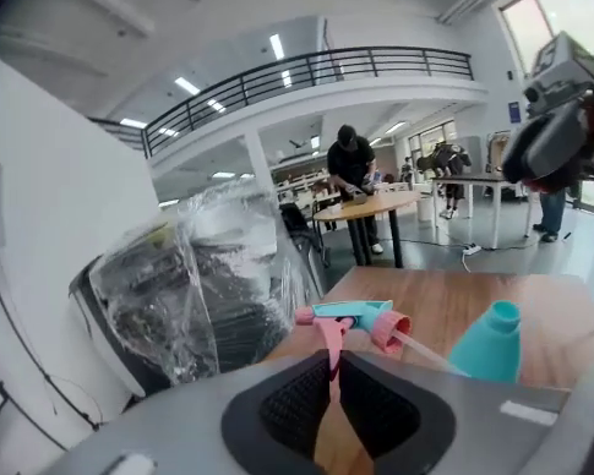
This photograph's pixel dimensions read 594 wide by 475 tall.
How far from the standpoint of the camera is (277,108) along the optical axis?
10.173ft

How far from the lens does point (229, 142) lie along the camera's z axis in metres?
3.504

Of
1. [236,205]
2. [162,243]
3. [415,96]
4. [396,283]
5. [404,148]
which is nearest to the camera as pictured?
[162,243]

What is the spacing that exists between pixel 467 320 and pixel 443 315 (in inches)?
1.61

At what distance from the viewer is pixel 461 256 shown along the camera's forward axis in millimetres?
1416

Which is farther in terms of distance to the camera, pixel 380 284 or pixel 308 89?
pixel 308 89

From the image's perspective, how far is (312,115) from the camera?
3202 mm

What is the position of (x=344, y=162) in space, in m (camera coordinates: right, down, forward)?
(0.476, -0.800, 1.847)

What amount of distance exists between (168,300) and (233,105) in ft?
14.029

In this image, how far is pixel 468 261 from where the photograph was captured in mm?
1301

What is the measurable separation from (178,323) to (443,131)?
6255mm

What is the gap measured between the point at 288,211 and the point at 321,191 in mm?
2470

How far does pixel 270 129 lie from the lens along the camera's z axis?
11.209 ft

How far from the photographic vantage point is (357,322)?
12.4 centimetres

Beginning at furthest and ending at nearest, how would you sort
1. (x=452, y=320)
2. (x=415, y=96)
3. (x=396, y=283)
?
(x=415, y=96) → (x=396, y=283) → (x=452, y=320)

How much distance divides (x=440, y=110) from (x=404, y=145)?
1348 millimetres

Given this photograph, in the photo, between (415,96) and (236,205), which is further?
(415,96)

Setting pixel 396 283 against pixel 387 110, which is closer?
pixel 396 283

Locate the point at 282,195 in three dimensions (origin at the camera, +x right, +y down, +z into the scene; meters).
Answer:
(-0.302, -0.848, 3.751)

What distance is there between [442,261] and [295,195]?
289.2 centimetres

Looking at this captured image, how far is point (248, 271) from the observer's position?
439mm

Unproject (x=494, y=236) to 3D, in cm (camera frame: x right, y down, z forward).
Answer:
(197.2, -7.3, 124.3)

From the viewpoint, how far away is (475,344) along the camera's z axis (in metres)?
0.086
